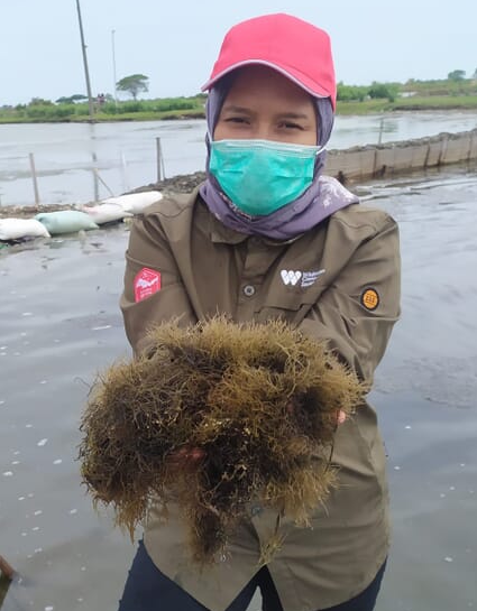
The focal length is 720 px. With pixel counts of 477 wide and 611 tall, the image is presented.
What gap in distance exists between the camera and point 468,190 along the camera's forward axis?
22331mm

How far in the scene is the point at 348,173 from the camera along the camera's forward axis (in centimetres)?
2696

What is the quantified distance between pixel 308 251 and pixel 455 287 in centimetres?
873

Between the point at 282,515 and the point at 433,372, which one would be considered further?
the point at 433,372

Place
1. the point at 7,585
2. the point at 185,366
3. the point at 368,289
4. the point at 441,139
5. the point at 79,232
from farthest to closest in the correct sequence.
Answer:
the point at 441,139 → the point at 79,232 → the point at 7,585 → the point at 368,289 → the point at 185,366

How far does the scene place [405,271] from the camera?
37.1 feet

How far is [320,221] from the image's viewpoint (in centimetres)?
192

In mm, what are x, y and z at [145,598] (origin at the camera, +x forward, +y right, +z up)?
(1778, -238, -746)

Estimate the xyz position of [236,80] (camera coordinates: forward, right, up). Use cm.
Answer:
(197, -1, 60)

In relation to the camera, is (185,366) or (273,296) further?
(273,296)

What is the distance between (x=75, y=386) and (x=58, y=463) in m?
1.63

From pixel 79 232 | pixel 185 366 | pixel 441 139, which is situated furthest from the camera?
pixel 441 139

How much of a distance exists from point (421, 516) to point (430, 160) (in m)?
27.2

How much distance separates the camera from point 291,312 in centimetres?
187

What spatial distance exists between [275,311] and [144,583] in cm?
78

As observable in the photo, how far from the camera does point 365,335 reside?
5.81 feet

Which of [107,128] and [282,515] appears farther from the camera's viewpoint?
[107,128]

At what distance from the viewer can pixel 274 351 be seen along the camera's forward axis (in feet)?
5.06

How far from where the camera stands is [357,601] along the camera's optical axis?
1942 mm

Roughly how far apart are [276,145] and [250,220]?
0.21m

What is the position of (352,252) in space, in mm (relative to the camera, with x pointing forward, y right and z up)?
(1858, 293, 134)

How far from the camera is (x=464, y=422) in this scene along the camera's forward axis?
19.5ft

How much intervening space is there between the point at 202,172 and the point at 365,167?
20.0 feet
